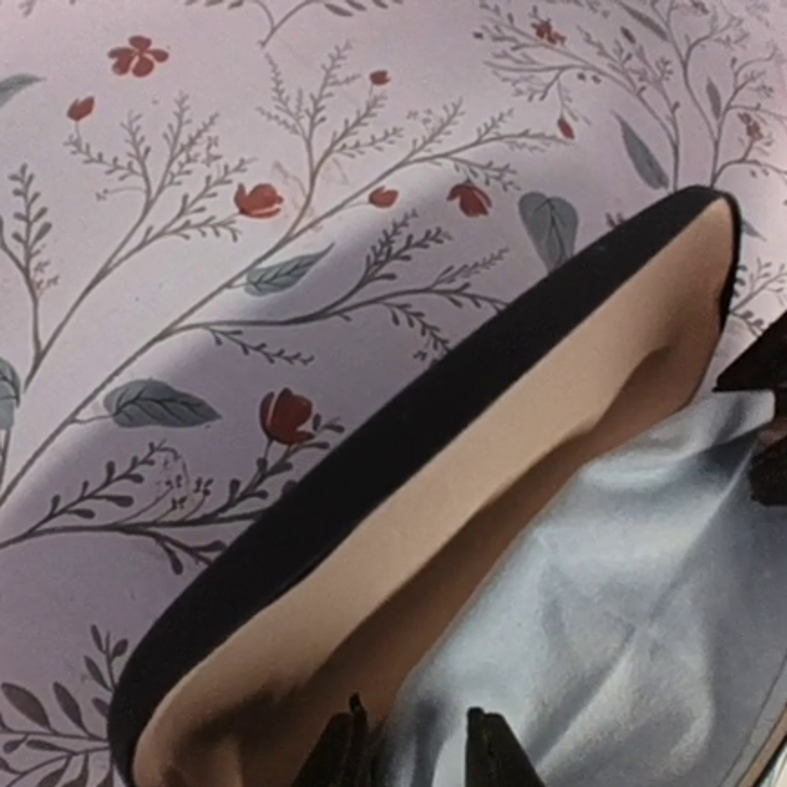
**How far ahead of the fingertips is the light blue cloth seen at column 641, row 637, measured along the gripper's pointing direction?**
approx. 2.0cm

**I need to point straight at the light blue cloth. How much left/right, how much up/down?**
4.3cm right, then 0.2cm up

